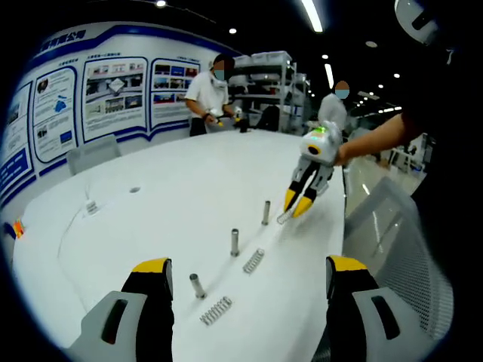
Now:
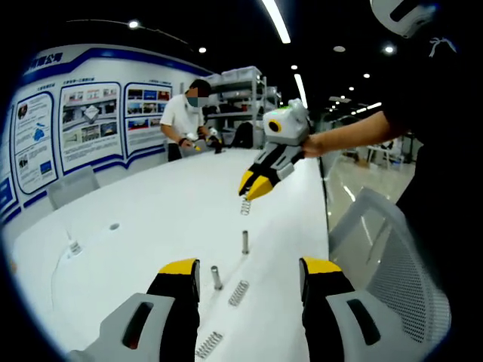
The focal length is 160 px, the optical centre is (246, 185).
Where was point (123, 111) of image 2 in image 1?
[149, 85]
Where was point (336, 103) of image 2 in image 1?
[365, 99]
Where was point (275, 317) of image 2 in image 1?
[287, 290]
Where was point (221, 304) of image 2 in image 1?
[235, 270]
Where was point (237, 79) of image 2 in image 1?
[266, 62]
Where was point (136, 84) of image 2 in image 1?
[164, 60]
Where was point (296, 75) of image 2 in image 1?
[326, 65]
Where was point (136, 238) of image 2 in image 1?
[156, 201]
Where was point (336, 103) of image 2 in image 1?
[364, 99]
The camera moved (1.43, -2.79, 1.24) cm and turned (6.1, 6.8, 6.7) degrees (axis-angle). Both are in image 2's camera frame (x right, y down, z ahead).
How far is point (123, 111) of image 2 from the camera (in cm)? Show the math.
Match in image 1: (149, 85)
Lens distortion: too large to triangulate
Depth ≈ 152.3 cm
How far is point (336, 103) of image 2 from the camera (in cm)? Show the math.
Match in image 1: (364, 99)
Lens distortion: too large to triangulate
Depth ≈ 465.3 cm
